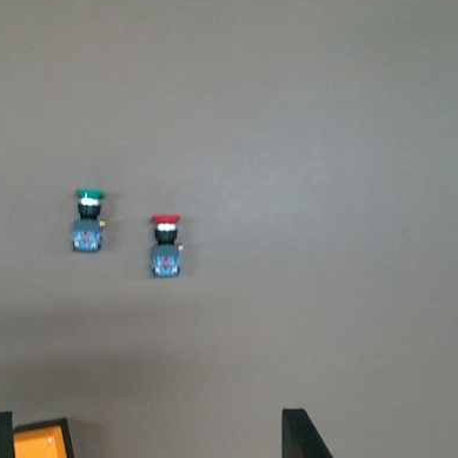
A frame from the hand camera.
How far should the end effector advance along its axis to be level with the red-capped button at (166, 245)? 16.6in
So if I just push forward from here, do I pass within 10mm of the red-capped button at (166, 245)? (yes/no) no
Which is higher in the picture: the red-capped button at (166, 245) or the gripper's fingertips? the red-capped button at (166, 245)
